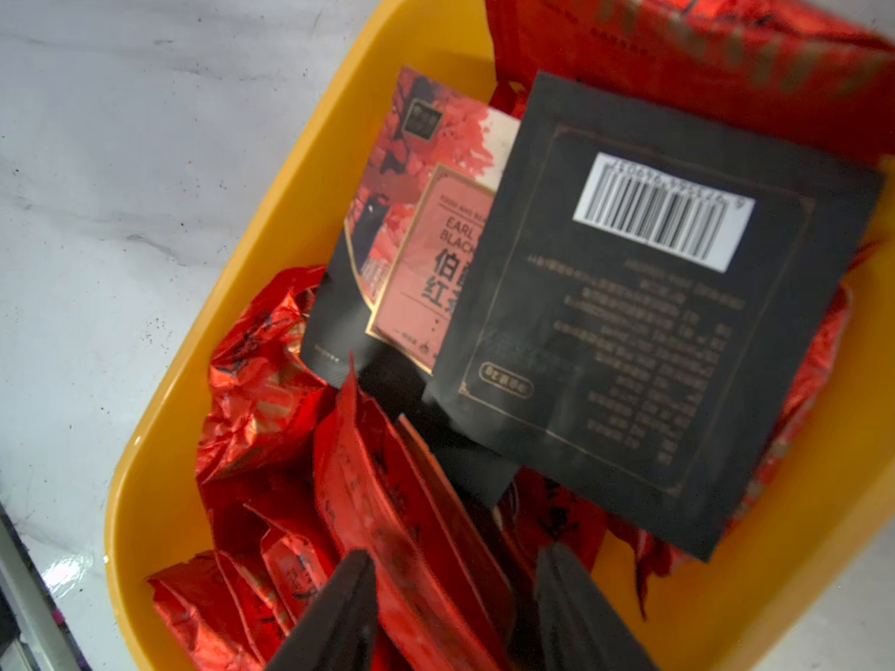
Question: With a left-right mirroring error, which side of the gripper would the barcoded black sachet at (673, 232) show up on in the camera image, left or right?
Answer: left

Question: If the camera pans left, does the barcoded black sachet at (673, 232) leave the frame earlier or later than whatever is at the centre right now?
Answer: earlier

